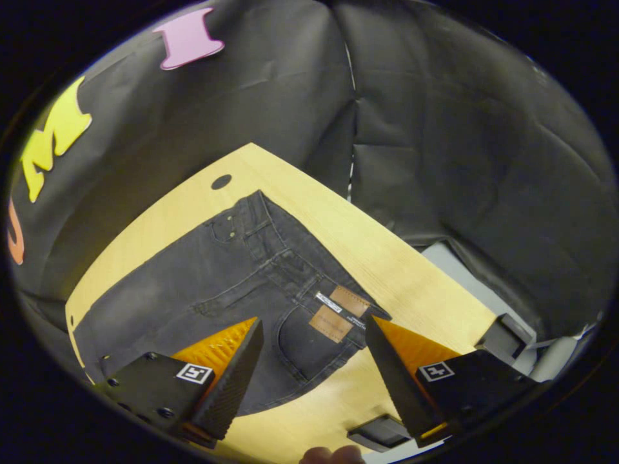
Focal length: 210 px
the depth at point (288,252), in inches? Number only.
10.0
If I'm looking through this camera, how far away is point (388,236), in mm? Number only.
258
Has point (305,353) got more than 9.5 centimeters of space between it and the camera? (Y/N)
Y
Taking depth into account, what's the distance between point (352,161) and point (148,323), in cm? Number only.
95.2
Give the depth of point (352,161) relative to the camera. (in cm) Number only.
87.8
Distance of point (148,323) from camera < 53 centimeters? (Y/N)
Y
